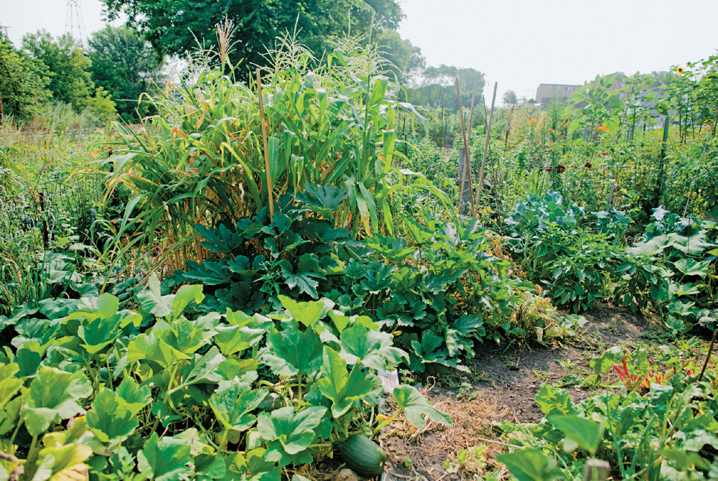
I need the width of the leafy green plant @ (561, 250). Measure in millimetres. 650 mm.
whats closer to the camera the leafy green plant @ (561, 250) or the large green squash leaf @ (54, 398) The large green squash leaf.
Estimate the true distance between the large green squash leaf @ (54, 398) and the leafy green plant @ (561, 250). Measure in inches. 118.2 in.
